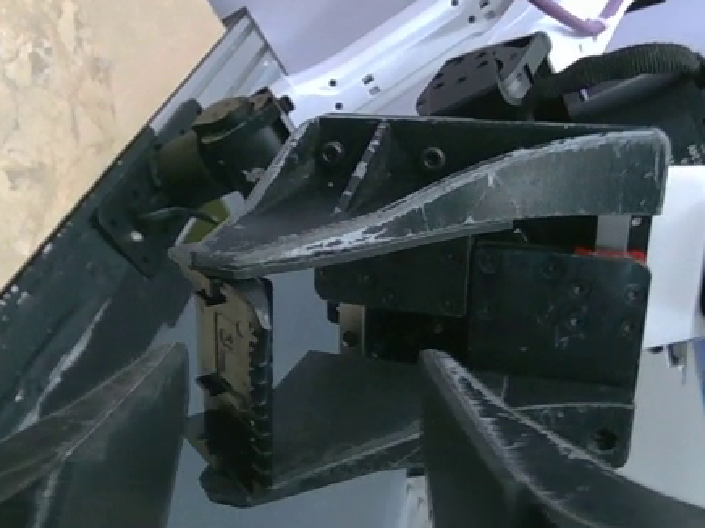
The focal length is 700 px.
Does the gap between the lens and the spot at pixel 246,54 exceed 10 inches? Yes.
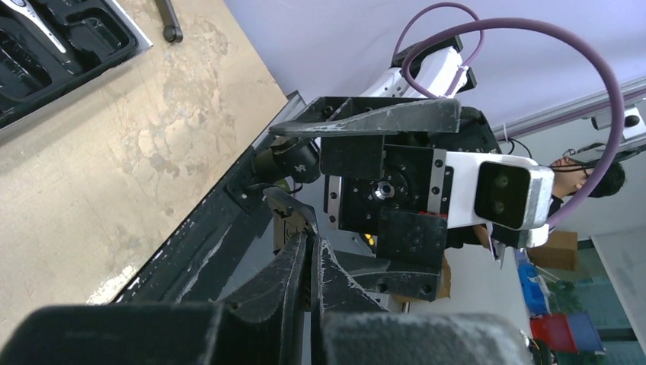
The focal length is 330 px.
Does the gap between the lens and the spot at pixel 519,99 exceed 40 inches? No.
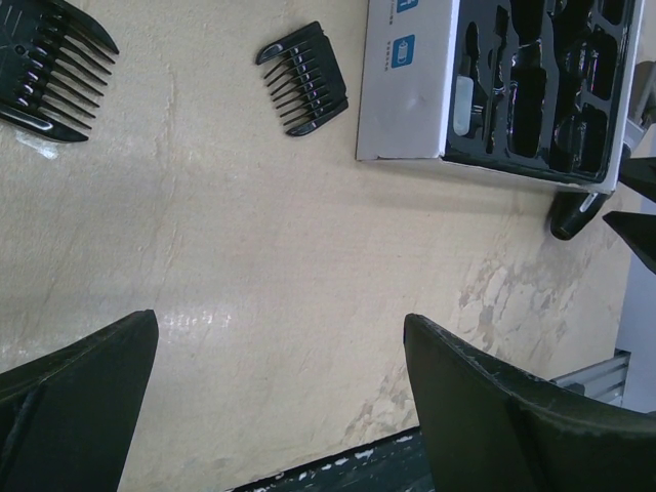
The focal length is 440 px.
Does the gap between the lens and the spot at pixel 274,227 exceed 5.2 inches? Yes.
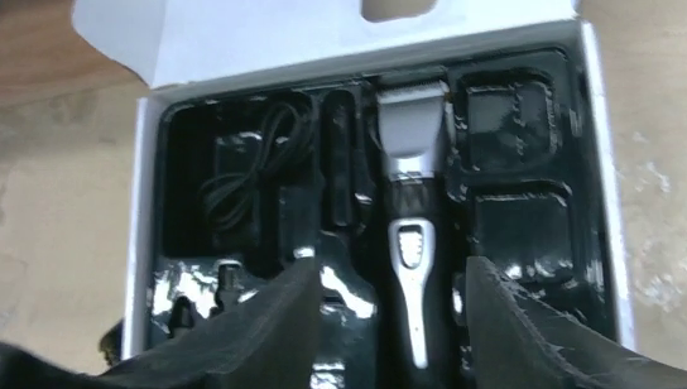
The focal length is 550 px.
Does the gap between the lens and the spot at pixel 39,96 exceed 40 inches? No.
